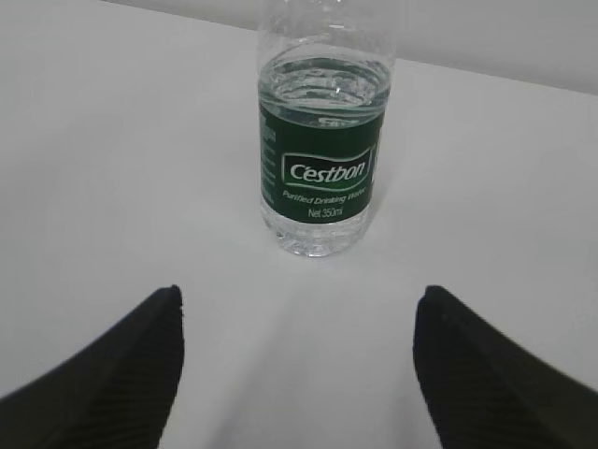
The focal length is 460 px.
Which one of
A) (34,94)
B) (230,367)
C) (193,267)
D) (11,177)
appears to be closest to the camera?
(230,367)

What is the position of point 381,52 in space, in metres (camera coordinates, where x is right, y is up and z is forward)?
(0.082, 0.157, 0.467)

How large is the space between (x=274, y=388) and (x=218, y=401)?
2.3cm

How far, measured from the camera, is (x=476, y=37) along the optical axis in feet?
1.412

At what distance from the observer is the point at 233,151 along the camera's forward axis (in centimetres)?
32.2

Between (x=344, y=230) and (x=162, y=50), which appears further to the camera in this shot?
(x=162, y=50)

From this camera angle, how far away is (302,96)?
18.8 cm

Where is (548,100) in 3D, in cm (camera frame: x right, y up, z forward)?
(20.7, 8.9, 38.6)

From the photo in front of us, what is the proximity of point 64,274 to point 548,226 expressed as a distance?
10.52 inches

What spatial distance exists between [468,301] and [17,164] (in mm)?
291

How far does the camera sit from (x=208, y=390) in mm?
189

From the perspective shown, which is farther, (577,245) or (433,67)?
(433,67)

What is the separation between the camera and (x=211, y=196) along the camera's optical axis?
28.4 cm

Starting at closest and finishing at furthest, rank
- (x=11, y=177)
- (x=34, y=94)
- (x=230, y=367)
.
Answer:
(x=230, y=367) → (x=11, y=177) → (x=34, y=94)

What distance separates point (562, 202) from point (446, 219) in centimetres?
7.6

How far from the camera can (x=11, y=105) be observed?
36.4 centimetres

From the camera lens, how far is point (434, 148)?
1.086 ft

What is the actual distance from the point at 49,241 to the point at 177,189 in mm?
76

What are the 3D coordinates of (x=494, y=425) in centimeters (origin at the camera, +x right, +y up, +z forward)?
(3.3, -3.7, 7.8)

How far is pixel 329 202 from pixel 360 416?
9.2 centimetres

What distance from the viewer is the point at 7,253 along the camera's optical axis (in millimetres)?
246

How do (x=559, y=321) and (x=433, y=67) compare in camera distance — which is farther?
(x=433, y=67)

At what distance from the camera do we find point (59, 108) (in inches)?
14.19
